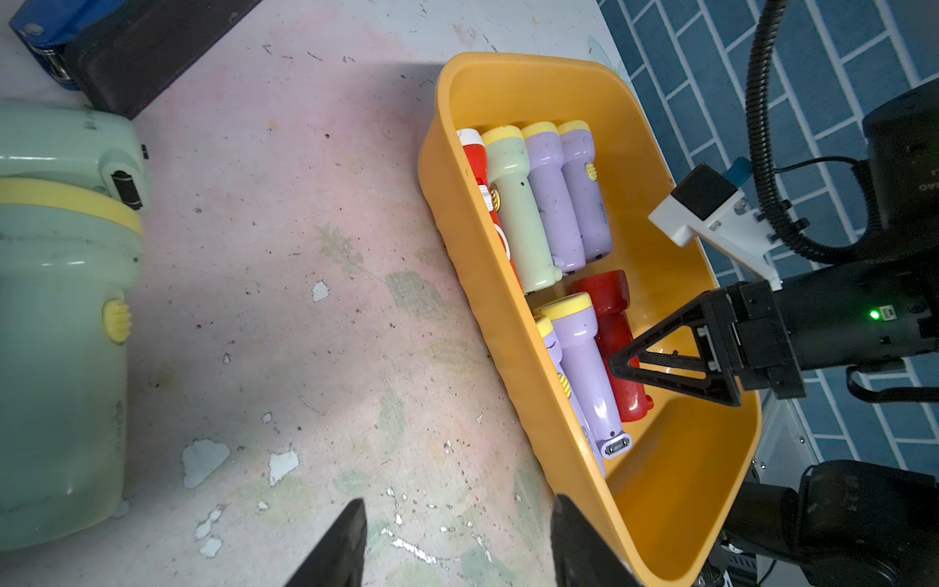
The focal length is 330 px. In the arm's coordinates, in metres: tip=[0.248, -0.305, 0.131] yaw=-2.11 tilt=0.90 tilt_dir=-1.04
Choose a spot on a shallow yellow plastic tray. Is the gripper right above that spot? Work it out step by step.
Shallow yellow plastic tray: at (657, 508)
Where the gripper would land: (353, 458)
Gap right in the picture ≈ 0.235 m
Gap up in the picture ≈ -0.046 m
Picture right, in the arm's axes = (cos(yaw), sin(yaw)) = (cos(-2.11), sin(-2.11)) = (-0.513, -0.858)
Picture up, in the arm's axes = (-sin(yaw), cos(yaw)) = (0.858, -0.513)
Move = gap right × picture right + gap up × picture up = 0.235 × (-0.513, -0.858) + (-0.046) × (0.858, -0.513) = (-0.160, -0.178) m
New position = tip + move = (0.248, -0.305) + (-0.160, -0.178) = (0.088, -0.483) m
Distance to move = √((-0.160)² + (-0.178)²) = 0.239 m
Lined up (within 0.02 m)? 0.239 ≥ 0.02, so no
